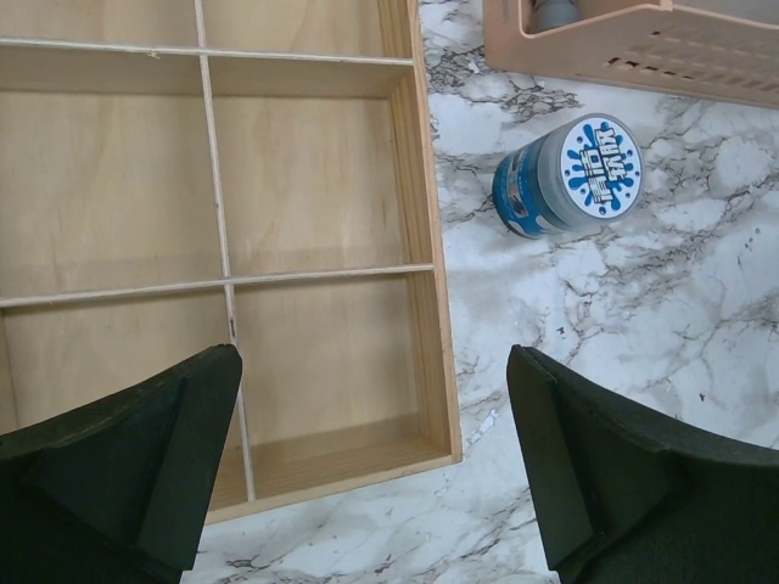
can u tell if the wooden tray at pixel x=217, y=175 is left or right of gripper -> left
What's the approach-axis offset to the wooden tray at pixel x=217, y=175 from the fingertips? No need to be exact. -> about 11 centimetres
